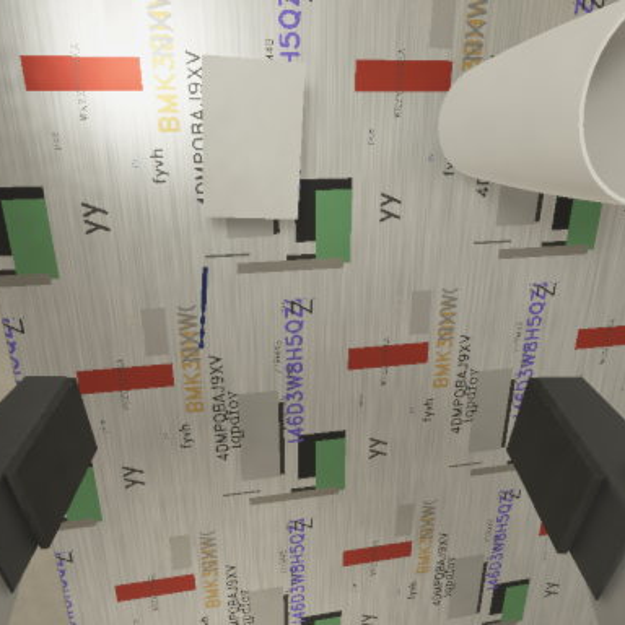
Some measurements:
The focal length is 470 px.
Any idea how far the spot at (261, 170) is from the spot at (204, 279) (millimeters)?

90

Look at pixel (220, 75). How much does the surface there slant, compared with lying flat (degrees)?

0

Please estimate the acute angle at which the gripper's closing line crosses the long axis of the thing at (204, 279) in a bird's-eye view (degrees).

83

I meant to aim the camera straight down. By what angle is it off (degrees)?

22

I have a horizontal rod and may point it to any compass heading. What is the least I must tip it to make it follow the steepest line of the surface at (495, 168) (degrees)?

86

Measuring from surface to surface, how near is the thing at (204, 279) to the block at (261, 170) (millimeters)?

39

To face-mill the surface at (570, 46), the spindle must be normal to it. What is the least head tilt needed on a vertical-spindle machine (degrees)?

89

